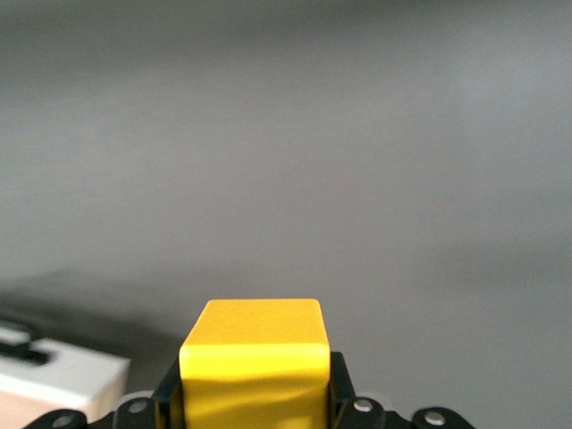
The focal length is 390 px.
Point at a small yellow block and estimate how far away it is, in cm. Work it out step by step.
Pixel: (253, 356)
Opposite edges: (183, 387), (326, 386)
Size in pixels = sqrt((326 - 183)**2 + (387 - 386)**2) = 143 px
Actual size ~ 4.8 cm
Depth = focal length * actual size / size in pixels = 390 * 4.8 / 143 = 13.1 cm
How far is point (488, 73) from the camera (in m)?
0.428
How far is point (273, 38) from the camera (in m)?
0.431
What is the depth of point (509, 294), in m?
0.482
